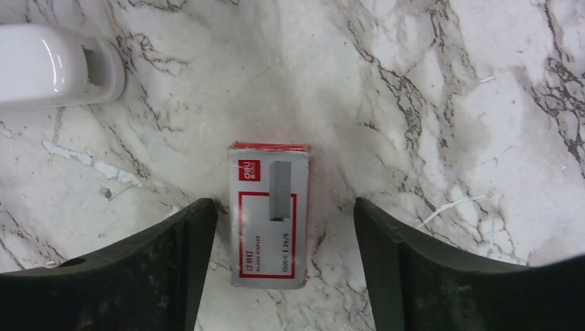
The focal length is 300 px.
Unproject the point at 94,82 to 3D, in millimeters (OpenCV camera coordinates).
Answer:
(-85, -36, 127)

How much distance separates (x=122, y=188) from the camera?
6.15 inches

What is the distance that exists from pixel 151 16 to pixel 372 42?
10.3 cm

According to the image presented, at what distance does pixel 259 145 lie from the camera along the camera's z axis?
148 mm

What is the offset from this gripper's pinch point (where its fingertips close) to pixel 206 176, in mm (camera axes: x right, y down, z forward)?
(-39, -14, 4)

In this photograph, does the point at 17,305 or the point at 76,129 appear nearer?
the point at 17,305

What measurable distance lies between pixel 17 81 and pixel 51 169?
6.3 centimetres

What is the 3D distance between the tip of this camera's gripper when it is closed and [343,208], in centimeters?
3.1

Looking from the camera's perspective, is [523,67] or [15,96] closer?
[15,96]

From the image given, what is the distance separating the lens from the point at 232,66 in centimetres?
14.1

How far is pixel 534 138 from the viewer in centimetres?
14.2

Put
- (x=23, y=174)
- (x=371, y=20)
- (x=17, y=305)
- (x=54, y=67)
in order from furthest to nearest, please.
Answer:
(x=23, y=174)
(x=371, y=20)
(x=54, y=67)
(x=17, y=305)

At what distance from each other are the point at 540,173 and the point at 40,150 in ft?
0.831

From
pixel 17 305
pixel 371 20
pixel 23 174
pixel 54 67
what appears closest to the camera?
pixel 17 305

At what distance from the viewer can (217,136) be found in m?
0.148

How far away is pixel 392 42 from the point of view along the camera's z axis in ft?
0.444

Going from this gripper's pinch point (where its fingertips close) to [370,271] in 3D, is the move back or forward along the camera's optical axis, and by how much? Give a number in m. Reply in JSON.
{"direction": "back", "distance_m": 0.033}

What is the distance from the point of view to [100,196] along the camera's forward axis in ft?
0.517

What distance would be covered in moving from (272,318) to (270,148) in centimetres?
9.9

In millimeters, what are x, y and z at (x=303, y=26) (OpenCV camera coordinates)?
(4, -64, 135)

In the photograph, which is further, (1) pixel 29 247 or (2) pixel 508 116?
(1) pixel 29 247

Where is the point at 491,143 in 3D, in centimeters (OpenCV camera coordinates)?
(9.5, -1.2, 14.3)

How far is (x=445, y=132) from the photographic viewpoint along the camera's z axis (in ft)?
0.469

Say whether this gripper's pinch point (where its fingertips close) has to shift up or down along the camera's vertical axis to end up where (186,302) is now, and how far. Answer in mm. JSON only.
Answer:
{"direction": "down", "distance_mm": 31}

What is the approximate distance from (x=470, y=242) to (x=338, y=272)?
0.071m

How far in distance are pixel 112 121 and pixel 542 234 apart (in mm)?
226

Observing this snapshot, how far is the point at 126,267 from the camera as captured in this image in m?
0.071
